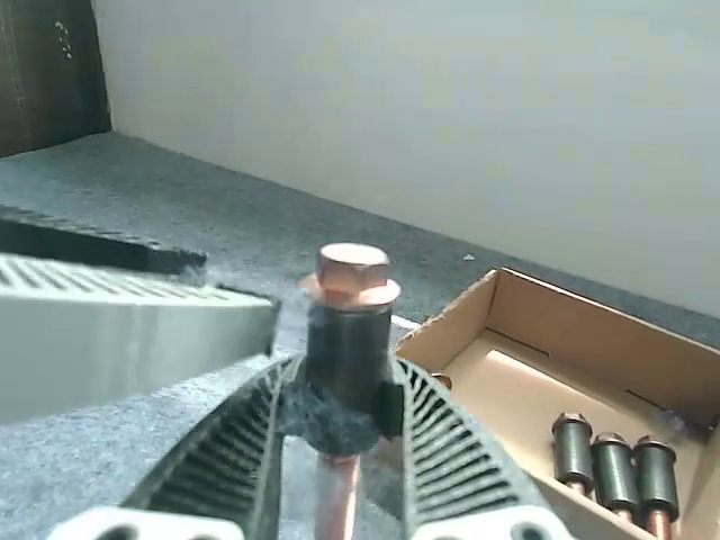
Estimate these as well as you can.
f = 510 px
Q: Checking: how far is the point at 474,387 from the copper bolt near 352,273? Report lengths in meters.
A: ~0.24 m
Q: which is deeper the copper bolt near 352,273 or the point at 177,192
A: the point at 177,192
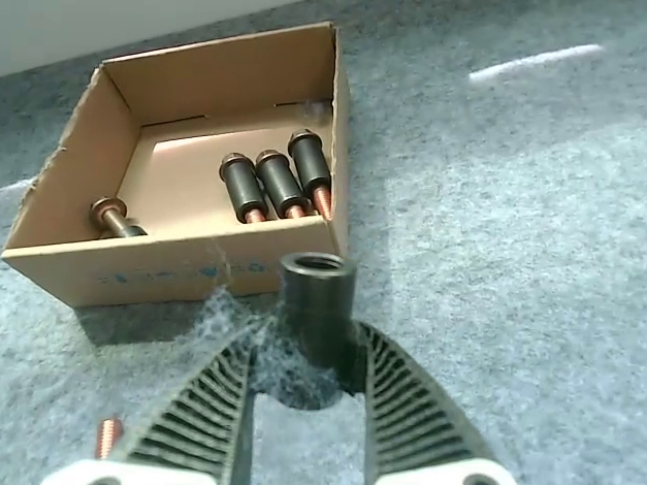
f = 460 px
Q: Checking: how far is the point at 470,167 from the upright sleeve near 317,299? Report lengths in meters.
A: ~0.18 m
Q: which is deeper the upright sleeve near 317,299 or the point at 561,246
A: the point at 561,246
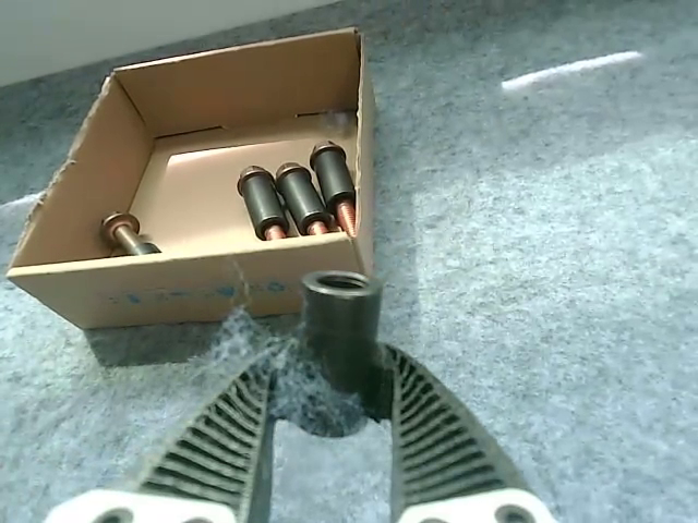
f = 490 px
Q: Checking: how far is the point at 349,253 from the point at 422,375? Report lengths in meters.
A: ~0.09 m
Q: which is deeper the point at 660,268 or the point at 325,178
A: the point at 325,178
